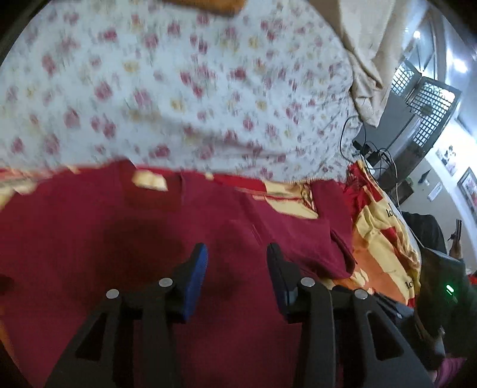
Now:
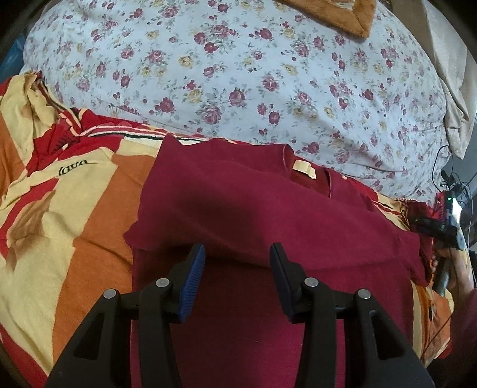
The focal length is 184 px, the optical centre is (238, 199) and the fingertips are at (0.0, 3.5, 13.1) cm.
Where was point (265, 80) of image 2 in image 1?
[98, 88]
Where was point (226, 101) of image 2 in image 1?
[62, 125]
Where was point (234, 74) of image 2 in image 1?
[69, 92]
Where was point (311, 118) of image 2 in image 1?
[151, 118]
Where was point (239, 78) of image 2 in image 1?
[73, 95]
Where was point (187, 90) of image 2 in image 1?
[31, 124]
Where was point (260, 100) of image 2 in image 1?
[93, 113]
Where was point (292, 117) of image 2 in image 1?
[130, 123]
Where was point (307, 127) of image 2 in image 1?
[149, 130]
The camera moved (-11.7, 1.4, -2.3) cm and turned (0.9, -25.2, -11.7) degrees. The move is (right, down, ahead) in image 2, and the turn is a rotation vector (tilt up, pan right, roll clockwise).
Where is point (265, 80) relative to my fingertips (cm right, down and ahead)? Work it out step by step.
Match in image 1: (98, 88)
Lens distortion: too large to triangulate
Estimated depth: about 25.0 cm
Right of the camera: about 4.3 cm
Down from the camera: about -19.3 cm
From the fingertips = (right, down, depth) - fingertips = (4.3, -19.3, 25.0) - (0.0, 3.5, 13.1) = (4.3, -22.8, 11.9) cm
Between the fingers? no
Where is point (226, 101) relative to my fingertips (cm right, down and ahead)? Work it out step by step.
Match in image 1: (62, 125)
Lens distortion: too large to triangulate
Estimated depth: about 25.8 cm
Right of the camera: about -1.9 cm
Down from the camera: about -15.4 cm
From the fingertips = (right, down, depth) - fingertips = (-1.9, -15.4, 25.8) - (0.0, 3.5, 13.1) = (-1.9, -18.9, 12.7) cm
Between the fingers? no
